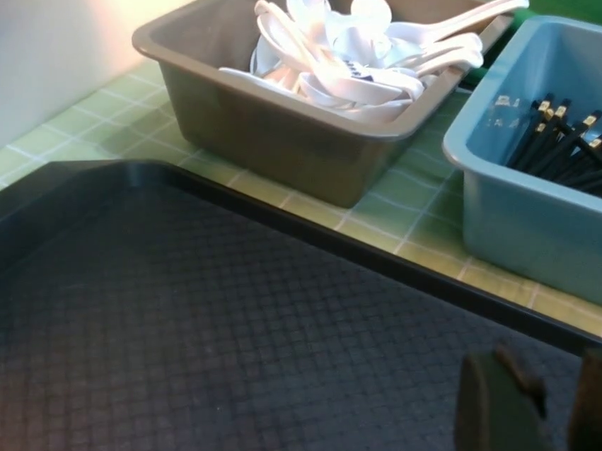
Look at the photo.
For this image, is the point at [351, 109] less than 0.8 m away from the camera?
Yep.

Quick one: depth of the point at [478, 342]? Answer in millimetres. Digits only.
402

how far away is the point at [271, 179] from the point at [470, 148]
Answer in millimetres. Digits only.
166

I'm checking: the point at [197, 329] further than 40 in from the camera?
Nope.

